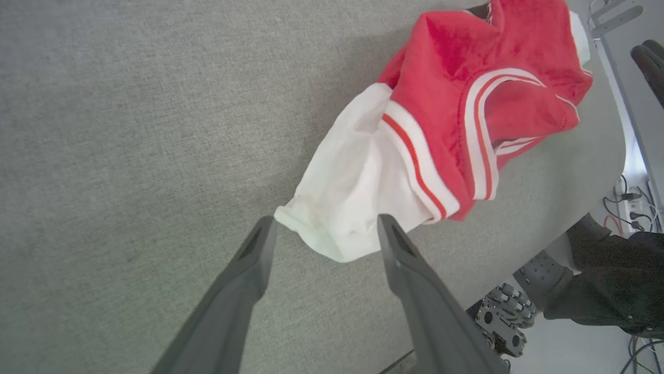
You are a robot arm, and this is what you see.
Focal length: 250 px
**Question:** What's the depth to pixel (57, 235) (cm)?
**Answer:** 13.3

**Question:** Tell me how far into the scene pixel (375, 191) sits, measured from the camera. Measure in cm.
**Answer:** 14.1

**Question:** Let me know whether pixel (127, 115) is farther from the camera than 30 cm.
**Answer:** Nope.

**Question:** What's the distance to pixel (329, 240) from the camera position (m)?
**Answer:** 0.147

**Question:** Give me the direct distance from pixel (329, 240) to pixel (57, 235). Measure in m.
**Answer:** 0.151

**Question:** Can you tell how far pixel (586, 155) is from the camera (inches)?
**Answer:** 14.7

